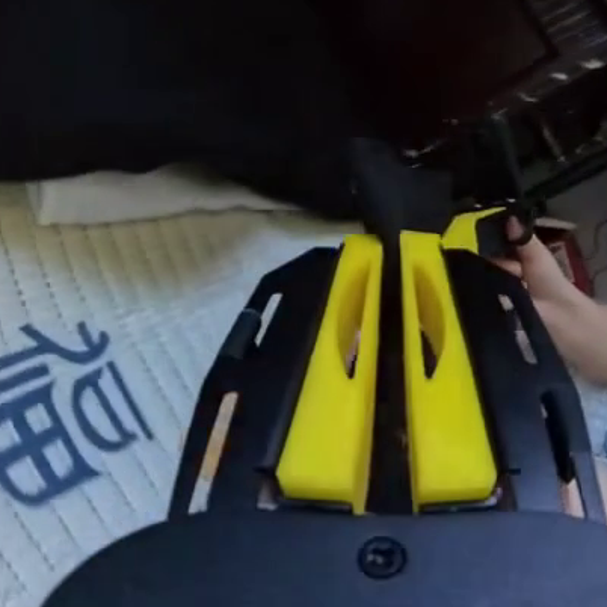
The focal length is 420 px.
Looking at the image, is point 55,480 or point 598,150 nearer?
point 55,480

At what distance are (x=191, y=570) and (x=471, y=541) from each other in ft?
0.125

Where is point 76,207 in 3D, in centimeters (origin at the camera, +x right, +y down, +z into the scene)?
(-9.8, -3.6, 16.7)

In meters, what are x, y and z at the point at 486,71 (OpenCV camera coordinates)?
(0.194, -0.250, 0.383)

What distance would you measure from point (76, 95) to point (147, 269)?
89 millimetres

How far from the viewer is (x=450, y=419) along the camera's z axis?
0.238ft

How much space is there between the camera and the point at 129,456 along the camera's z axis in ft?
0.525

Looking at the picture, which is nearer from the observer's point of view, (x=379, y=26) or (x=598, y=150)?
(x=379, y=26)

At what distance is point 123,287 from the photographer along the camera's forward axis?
18.7 centimetres

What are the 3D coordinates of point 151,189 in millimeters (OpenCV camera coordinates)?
(-72, -50, 188)

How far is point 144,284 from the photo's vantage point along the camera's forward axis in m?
0.195

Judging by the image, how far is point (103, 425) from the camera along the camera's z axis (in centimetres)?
15.8

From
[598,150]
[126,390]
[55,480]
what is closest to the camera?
[55,480]

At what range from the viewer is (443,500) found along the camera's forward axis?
64 millimetres

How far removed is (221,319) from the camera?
22.0cm

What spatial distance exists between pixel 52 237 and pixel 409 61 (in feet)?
1.410

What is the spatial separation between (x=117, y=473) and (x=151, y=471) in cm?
1.5

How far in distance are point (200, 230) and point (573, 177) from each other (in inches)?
32.02

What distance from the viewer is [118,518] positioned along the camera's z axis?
0.144m

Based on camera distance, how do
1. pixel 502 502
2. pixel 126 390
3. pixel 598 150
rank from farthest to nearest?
pixel 598 150 > pixel 126 390 > pixel 502 502

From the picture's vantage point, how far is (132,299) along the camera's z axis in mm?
188

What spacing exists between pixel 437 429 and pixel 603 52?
44.6 cm
